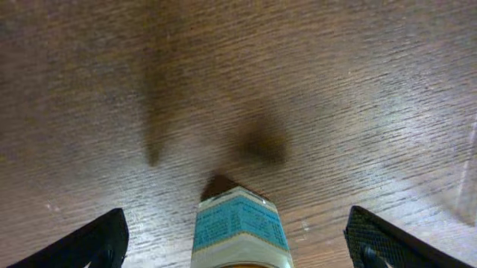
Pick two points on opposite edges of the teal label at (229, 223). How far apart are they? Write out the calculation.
Actual span ≈ 3.6 cm
Endpoints: (196, 223), (280, 223)
Apparent span = 280 − 196 = 84 px
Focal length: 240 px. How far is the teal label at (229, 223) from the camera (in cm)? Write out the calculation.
Distance = focal length × actual span / apparent span = 240 × 3.6 / 84 = 10.3 cm
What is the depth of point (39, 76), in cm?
8.9
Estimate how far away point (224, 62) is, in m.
0.091
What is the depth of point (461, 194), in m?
0.127
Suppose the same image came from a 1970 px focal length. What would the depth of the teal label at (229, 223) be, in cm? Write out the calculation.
Distance = focal length × actual span / apparent span = 1970 × 3.6 / 84 = 84.4 cm
